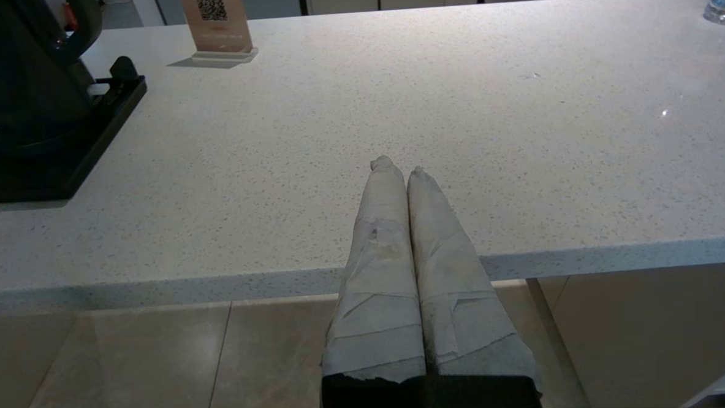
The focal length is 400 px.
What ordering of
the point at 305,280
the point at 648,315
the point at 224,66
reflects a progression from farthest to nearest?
the point at 648,315
the point at 224,66
the point at 305,280

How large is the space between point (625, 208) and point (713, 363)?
1.420 feet

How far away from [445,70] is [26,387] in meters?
1.404

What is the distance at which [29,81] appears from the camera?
419mm

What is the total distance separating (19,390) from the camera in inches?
43.24

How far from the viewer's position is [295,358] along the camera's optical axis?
124.0 centimetres

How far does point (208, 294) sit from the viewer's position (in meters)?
0.335

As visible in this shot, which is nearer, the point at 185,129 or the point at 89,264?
the point at 89,264

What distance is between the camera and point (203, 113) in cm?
50.9

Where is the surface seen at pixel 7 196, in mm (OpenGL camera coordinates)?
(-357, 7, -399)

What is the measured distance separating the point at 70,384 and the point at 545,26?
5.098 ft

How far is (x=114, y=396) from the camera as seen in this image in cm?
116.7

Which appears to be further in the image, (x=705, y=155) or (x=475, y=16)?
(x=475, y=16)

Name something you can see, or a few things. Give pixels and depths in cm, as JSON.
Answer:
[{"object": "kettle", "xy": [21, 67], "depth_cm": 40.9}]

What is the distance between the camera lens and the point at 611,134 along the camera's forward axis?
42.6cm

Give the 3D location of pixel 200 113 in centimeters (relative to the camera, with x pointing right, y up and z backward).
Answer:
(-20.8, 11.5, -50.9)

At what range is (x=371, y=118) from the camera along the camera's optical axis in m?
0.476

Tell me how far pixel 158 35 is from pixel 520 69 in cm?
60.8
